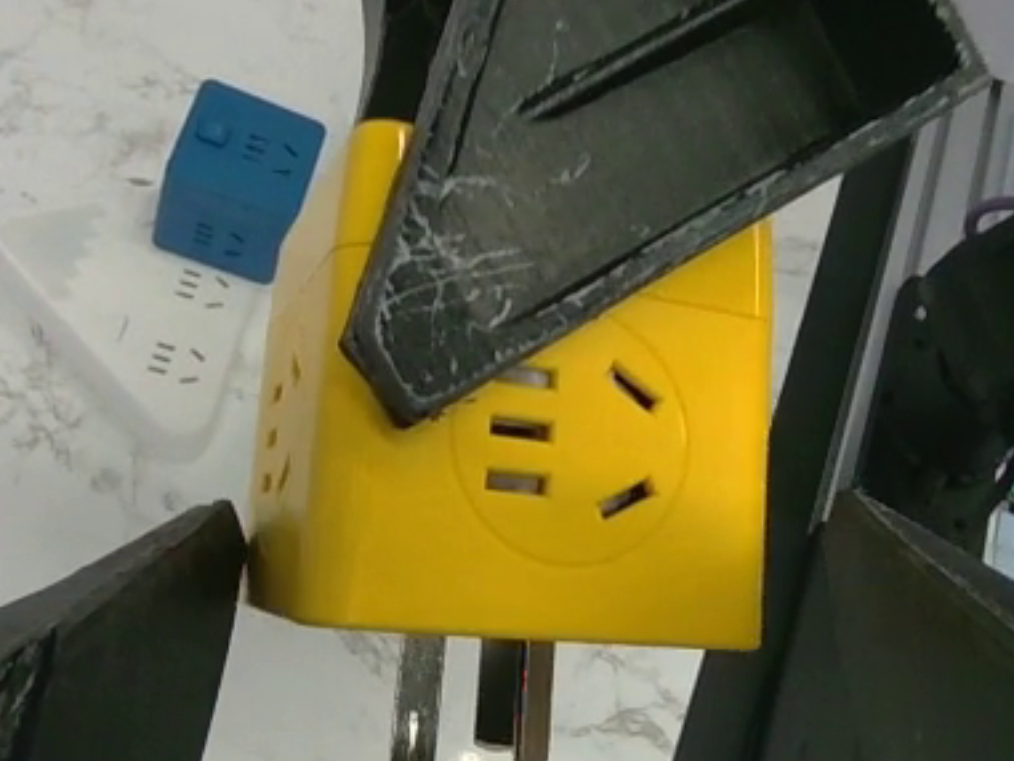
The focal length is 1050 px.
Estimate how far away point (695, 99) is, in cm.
12.5
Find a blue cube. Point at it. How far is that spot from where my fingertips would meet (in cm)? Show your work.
Where the fingertips would meet: pixel (530, 528), depth: about 14.9 cm
Blue cube: pixel (246, 152), depth: about 45.8 cm
Forward = object depth - fingertip depth = 45.8 - 14.9 = 30.9 cm
Right of the fingertips: about -12.9 cm
Down from the fingertips: about -12.6 cm
Distance = sqrt(forward^2 + right^2 + down^2) = sqrt(30.9^2 + (-12.9)^2 + (-12.6)^2) = 35.8 cm
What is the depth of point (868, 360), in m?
0.58
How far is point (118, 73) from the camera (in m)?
0.59
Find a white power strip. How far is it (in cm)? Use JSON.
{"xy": [145, 325], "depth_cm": 46.8}
